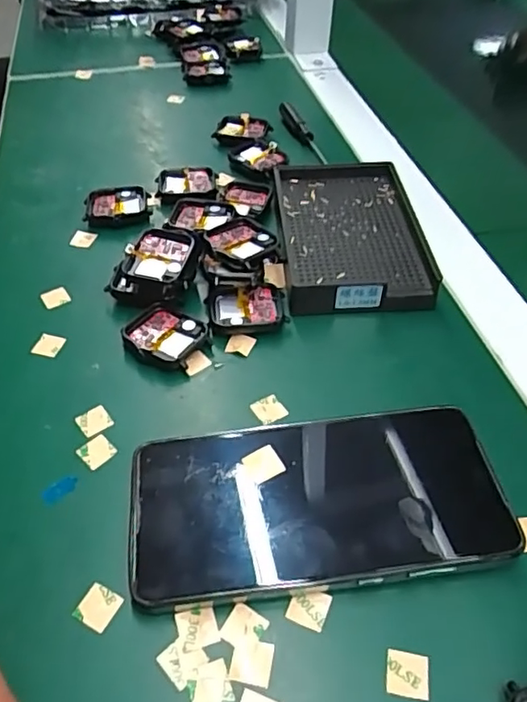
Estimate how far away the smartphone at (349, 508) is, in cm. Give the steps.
Edge pixels: (129, 532), (499, 486)
Actual size parallel to the image plane ≈ 16.9 cm
Size in the image = sqrt((499 - 129)^2 + (532 - 486)^2) = 373 px
Focal length ≈ 570 px
Depth = focal length * actual size / size in the image = 570 * 16.9 / 373 = 25.8 cm
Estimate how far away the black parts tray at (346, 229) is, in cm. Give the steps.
Edge pixels: (285, 273), (440, 275)
Actual size parallel to the image plane ≈ 10.5 cm
Size in the image = sqrt((440 - 285)^2 + (275 - 273)^2) = 155 px
Depth = focal length * actual size / size in the image = 570 * 10.5 / 155 = 38.6 cm
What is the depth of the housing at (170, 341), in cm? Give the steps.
Edge pixels: (130, 322), (201, 349)
Actual size parallel to the image plane ≈ 4.4 cm
Size in the image = sqrt((201 - 130)^2 + (349 - 322)^2) = 76 px
Depth = focal length * actual size / size in the image = 570 * 4.4 / 76 = 33.0 cm
